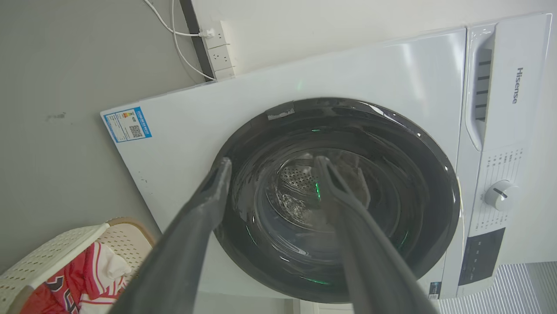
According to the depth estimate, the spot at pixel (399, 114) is 342 millimetres from the camera.
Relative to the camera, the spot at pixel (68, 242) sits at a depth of 319 millimetres.
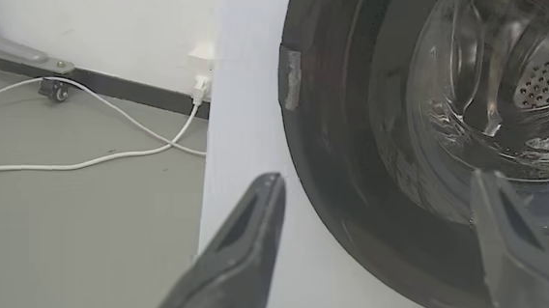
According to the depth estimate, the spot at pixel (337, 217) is 419 millimetres from the camera.
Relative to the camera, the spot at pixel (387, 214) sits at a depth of 418 millimetres.
